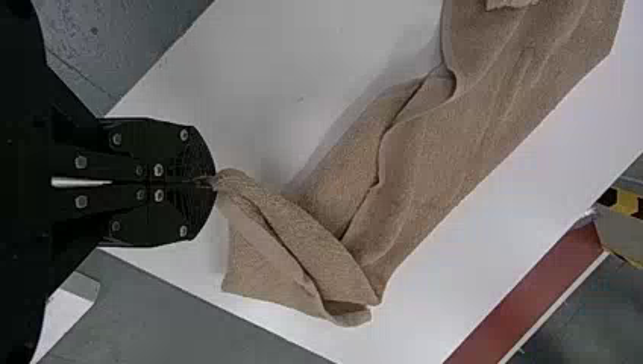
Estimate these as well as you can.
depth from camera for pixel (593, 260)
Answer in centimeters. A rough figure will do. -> 256
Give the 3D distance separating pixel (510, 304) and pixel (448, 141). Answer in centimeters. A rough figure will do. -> 240
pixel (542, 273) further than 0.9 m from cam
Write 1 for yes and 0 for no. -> 1
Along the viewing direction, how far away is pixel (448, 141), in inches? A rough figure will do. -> 14
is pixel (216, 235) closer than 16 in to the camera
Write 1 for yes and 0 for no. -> 1
